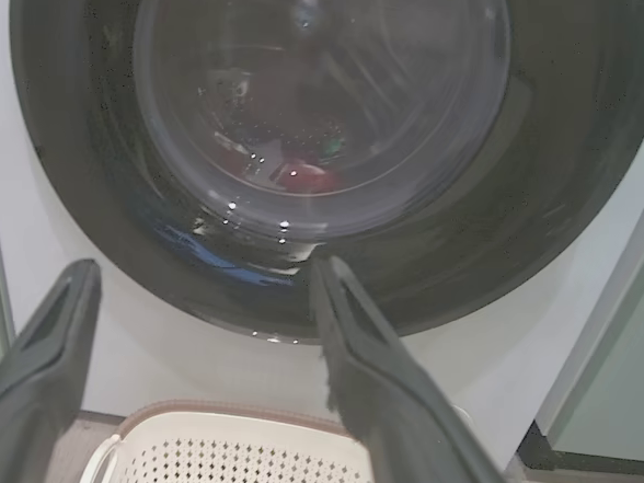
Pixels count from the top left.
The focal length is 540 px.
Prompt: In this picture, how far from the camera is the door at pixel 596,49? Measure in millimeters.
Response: 398mm

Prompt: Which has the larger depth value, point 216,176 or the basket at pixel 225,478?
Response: the basket at pixel 225,478

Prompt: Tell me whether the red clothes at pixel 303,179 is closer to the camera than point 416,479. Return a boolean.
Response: false

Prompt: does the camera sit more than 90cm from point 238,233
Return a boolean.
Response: false

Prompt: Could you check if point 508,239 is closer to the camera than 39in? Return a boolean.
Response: true

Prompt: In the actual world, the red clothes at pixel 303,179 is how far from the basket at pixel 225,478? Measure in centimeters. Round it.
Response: 34cm

